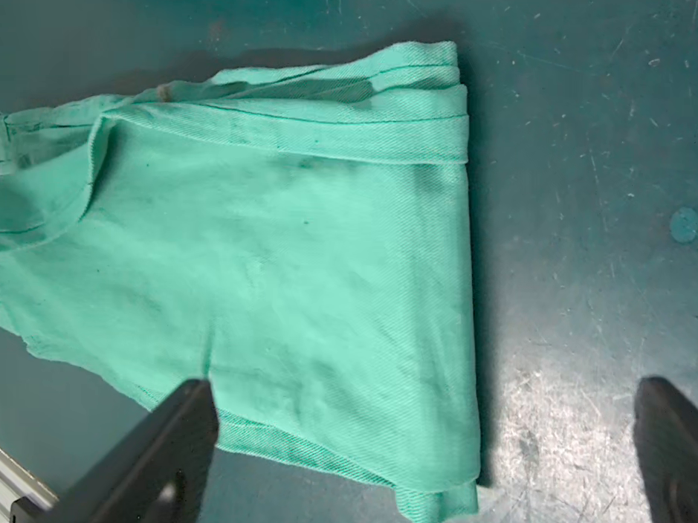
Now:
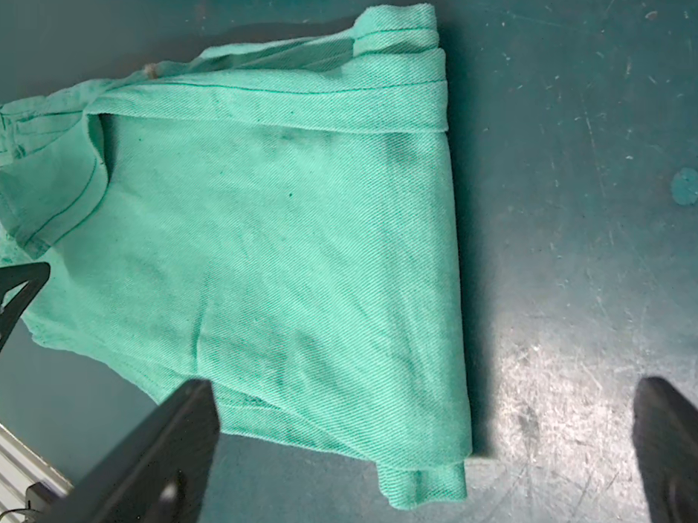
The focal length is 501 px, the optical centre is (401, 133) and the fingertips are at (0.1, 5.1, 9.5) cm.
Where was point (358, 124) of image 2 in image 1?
[386, 155]
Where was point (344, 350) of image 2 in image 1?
[365, 377]
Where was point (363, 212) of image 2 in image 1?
[390, 240]
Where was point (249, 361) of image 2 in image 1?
[264, 391]
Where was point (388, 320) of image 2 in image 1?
[416, 345]
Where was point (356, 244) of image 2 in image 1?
[382, 270]
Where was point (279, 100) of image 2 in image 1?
[303, 128]
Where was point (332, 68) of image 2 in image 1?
[359, 100]
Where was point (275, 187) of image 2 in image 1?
[288, 215]
